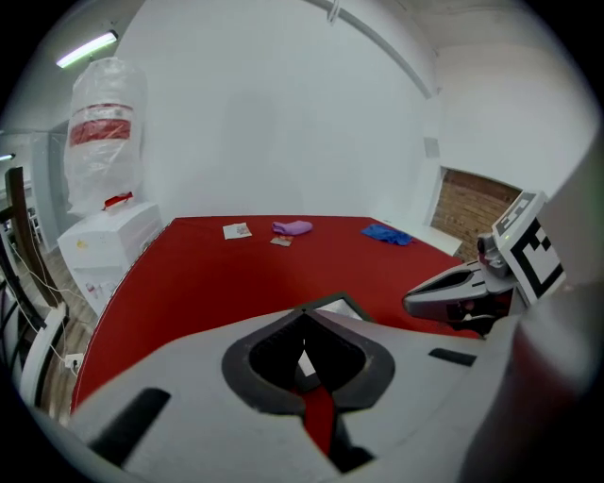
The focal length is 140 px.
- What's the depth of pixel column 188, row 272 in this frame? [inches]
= 9.9
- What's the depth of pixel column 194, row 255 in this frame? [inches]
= 12.1
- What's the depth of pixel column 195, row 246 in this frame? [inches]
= 13.5
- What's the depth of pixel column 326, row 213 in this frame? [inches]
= 32.6
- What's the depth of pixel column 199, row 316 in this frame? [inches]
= 6.9
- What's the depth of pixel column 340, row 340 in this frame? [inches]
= 2.4
